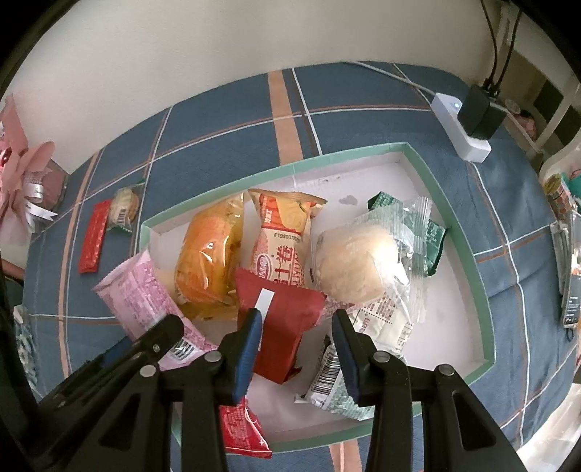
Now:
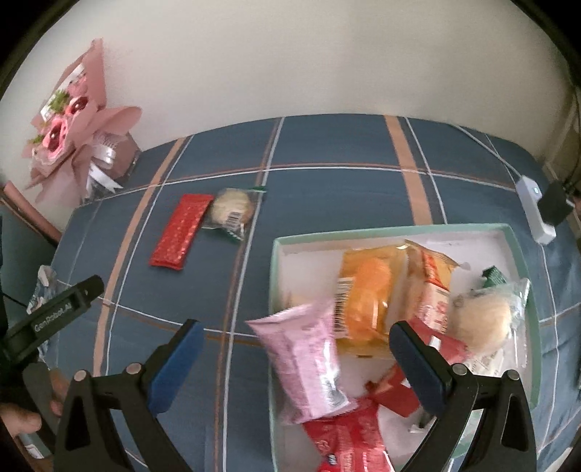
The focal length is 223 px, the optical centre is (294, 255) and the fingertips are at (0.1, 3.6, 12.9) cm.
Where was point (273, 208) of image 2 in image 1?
[154, 195]
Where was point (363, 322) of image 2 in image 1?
[190, 283]
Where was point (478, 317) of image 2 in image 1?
[332, 257]
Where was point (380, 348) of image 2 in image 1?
[220, 308]
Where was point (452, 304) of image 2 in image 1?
[314, 248]
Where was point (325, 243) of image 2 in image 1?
[187, 214]
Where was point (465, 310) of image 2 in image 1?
[322, 252]
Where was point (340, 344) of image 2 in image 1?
[190, 309]
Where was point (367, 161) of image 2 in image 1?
[238, 123]
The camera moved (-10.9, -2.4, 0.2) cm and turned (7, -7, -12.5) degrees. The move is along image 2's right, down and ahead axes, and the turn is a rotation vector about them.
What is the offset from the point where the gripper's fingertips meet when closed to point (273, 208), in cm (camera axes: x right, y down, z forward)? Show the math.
Same point in image 1: (154, 195)
Lens distortion: too large to triangulate
Depth by eye ≈ 26.9 cm
Right of the camera = (x - centre x) * depth / focal length = (273 - 294) * 26.9 / 223 = -2.5 cm
Down from the camera = (y - centre y) * depth / focal length = (208 - 255) * 26.9 / 223 = -5.7 cm
Offset = (right, down, depth) - fingertips = (-2.5, -5.7, 26.9) - (0.1, 3.6, 12.9) = (-2.6, -9.3, 14.0) cm
Between the fingers? no
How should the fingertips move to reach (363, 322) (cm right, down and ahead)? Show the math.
Same point in image 1: (190, 283)
Lens distortion: too large to triangulate
Depth by eye ≈ 15.0 cm
Right of the camera ≈ 4.9 cm
Down from the camera ≈ 4.8 cm
Offset = (right, down, depth) - fingertips = (4.9, 4.8, 15.0) - (0.1, 3.6, 12.9) = (4.8, 1.2, 2.1) cm
Between the fingers? no
